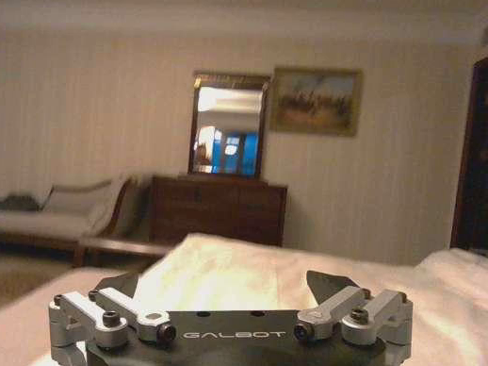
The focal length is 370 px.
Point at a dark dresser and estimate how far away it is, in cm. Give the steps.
Position in the image: (244, 209)
Opposite edges: (151, 208), (284, 211)
Apparent span = sqrt((284 - 151)**2 + (211 - 208)**2) = 133 px
Physical span ~ 110.6 cm
Distance = focal length * physical span / apparent span = 370 * 110.6 / 133 = 307.7 cm
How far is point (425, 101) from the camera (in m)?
3.27
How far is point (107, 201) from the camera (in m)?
3.14
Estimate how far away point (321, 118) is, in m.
3.39
